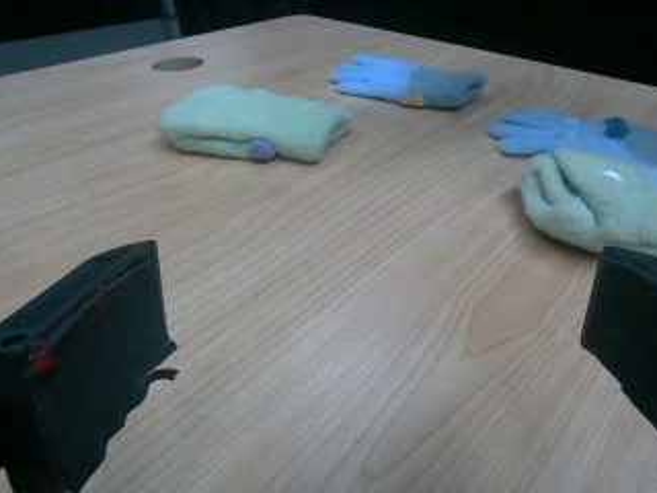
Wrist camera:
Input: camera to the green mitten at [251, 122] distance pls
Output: 27.4 cm.
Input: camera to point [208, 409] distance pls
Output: 14.1 cm.
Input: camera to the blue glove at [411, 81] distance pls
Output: 35.9 cm.
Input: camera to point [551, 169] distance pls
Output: 21.8 cm.
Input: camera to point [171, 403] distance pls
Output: 14.3 cm.
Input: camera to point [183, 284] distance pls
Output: 18.7 cm.
